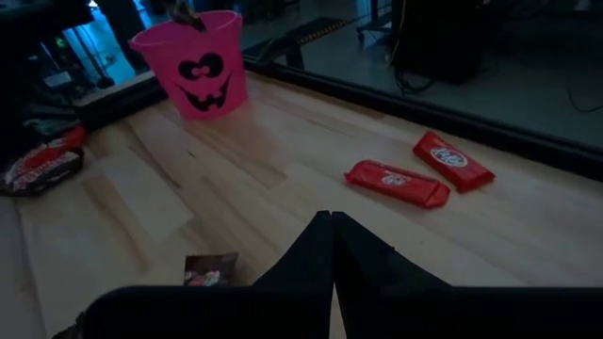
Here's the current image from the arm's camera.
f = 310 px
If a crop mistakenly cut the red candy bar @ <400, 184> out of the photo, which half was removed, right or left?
Right.
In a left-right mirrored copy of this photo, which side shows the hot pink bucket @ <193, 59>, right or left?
Right.
